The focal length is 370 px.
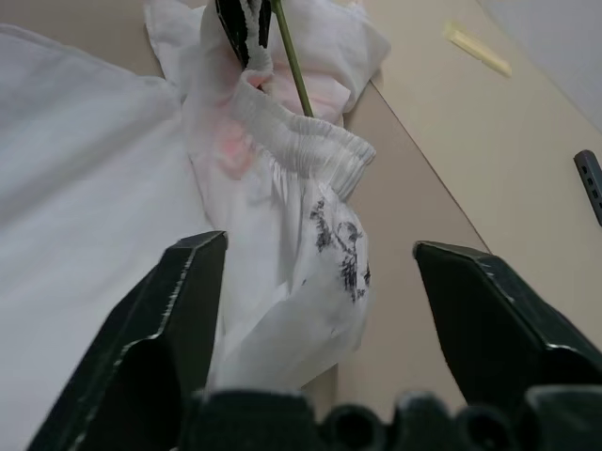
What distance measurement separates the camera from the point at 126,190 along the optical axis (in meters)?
0.201

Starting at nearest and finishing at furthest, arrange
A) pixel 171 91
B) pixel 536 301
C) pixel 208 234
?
pixel 536 301 → pixel 208 234 → pixel 171 91

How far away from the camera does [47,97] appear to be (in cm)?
20.9

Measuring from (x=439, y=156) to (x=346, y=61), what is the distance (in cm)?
11.7

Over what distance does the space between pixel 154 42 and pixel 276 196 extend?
0.178 meters

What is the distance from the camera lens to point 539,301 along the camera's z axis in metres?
0.065

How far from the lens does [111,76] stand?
233 mm

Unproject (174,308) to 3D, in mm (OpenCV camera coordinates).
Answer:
(-21, 14, 62)

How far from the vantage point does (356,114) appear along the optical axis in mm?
324

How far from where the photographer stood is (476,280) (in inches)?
2.84

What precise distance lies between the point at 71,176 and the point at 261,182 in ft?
0.329

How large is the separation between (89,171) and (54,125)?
0.034 meters

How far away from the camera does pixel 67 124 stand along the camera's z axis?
20.3cm

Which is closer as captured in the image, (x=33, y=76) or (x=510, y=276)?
(x=510, y=276)

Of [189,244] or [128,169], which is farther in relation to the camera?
[128,169]

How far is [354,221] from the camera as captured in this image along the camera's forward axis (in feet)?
0.400

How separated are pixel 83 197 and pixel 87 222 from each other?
0.015 m

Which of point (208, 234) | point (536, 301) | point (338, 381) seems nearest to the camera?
point (536, 301)

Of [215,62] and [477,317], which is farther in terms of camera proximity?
[215,62]

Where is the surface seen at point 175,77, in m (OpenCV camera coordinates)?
(-0.083, -0.101, 0.251)

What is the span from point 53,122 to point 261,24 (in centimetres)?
12.8

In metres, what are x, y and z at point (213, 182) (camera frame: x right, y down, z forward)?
(-0.045, -0.023, 0.199)

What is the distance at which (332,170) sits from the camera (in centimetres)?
14.4
